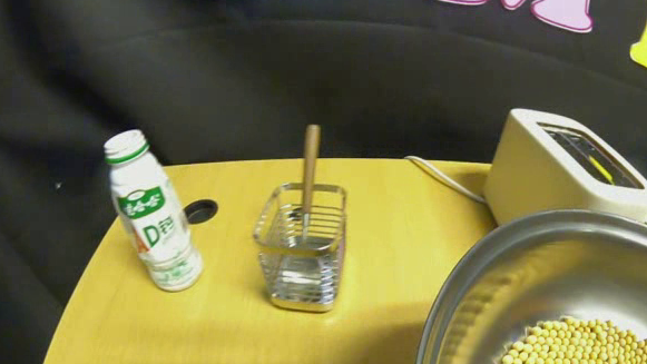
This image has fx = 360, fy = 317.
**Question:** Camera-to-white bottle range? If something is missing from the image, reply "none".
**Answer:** 31.5 cm.

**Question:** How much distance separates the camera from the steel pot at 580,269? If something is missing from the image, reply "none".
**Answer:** 18.4 cm.

